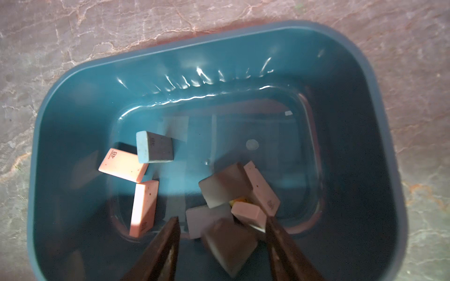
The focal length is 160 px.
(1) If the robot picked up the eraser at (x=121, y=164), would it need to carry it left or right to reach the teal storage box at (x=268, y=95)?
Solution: right
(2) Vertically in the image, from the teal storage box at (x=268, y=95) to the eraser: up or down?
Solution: down
